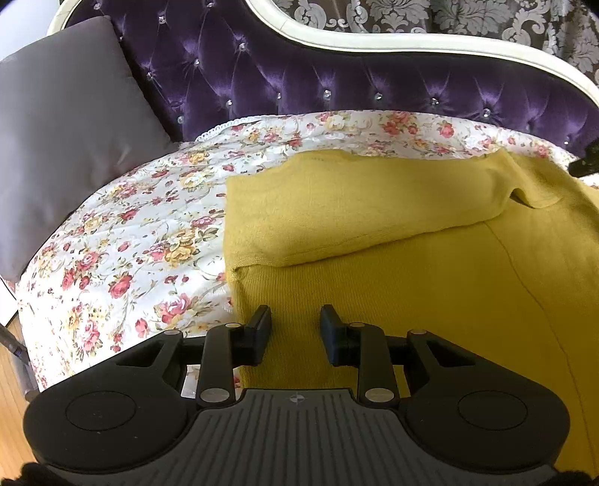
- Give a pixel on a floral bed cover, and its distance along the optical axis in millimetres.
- (142,232), 243 millimetres
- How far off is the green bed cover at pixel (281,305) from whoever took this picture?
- I can't see the green bed cover here.
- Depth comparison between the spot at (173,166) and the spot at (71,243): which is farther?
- The spot at (173,166), by depth.
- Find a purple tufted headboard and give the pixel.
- (337,75)
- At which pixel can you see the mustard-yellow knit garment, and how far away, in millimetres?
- (430,276), 163 millimetres
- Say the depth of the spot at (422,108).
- Its depth is about 381 millimetres.
